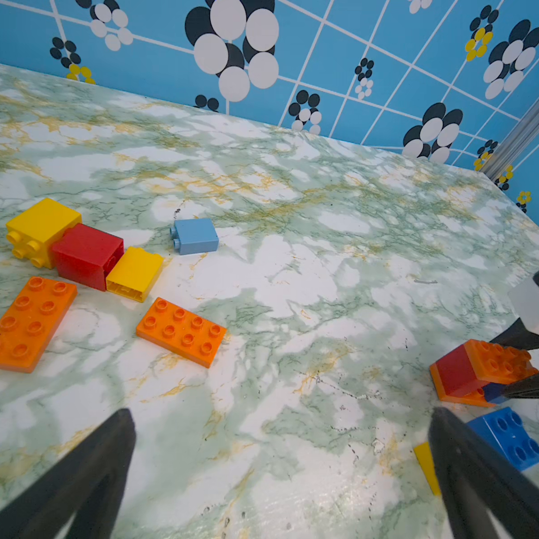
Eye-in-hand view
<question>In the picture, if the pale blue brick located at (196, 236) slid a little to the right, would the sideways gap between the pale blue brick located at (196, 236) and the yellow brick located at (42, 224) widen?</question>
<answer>Yes.</answer>
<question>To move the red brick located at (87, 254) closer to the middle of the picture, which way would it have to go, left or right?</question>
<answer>Right.</answer>
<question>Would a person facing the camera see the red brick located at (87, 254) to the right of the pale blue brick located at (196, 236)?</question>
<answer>Yes.</answer>
